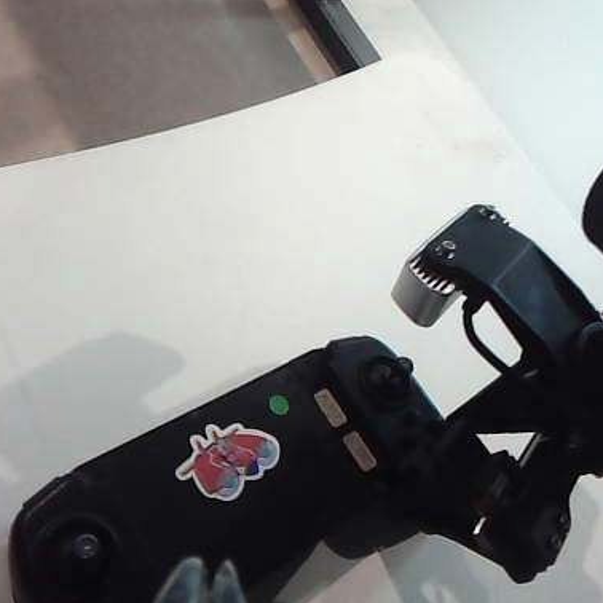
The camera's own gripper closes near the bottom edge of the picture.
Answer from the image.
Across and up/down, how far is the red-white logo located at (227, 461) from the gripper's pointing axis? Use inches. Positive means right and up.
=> -1, -6
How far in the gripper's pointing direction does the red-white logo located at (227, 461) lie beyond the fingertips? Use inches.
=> 8
